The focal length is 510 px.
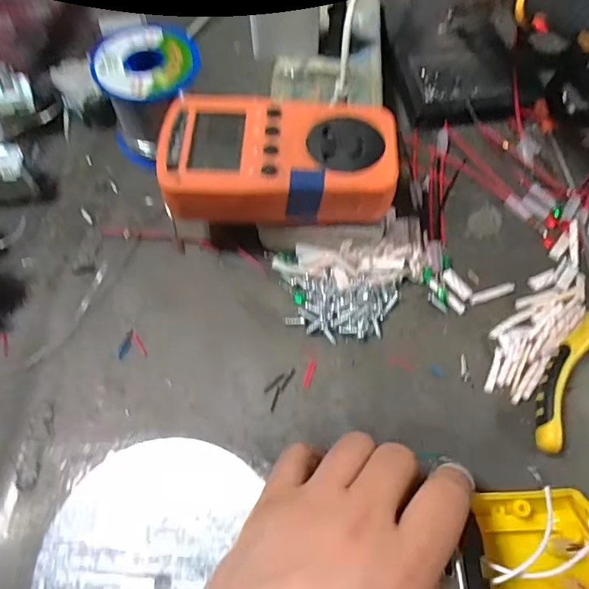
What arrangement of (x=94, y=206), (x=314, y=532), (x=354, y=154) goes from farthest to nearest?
(x=94, y=206) > (x=354, y=154) > (x=314, y=532)

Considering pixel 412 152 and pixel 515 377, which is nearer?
pixel 515 377

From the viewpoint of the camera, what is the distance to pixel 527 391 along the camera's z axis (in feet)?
0.91

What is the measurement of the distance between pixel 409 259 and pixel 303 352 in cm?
8.5

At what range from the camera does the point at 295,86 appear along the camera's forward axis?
0.34 metres

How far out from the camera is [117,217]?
1.092 ft

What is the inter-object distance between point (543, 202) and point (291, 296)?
7.03 inches

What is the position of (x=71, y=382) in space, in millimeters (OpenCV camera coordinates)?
(-124, 49, 283)

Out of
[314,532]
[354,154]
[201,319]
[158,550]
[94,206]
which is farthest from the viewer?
[94,206]

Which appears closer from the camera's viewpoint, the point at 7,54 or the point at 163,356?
the point at 163,356

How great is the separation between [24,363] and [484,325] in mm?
263

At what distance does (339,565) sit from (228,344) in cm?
14.8

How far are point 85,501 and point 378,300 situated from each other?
0.18 meters

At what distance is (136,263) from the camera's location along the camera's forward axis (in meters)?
0.32

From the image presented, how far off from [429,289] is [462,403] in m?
0.07

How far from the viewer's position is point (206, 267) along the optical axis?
0.31 m

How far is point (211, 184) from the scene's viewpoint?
0.27m

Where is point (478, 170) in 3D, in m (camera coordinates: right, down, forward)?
(0.127, -0.085, 0.350)

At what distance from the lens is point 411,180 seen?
0.34 meters

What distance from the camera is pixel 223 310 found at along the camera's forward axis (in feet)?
1.00

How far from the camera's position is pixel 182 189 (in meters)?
0.27

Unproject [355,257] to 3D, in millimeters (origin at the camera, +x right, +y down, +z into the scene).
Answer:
(36, -22, 304)
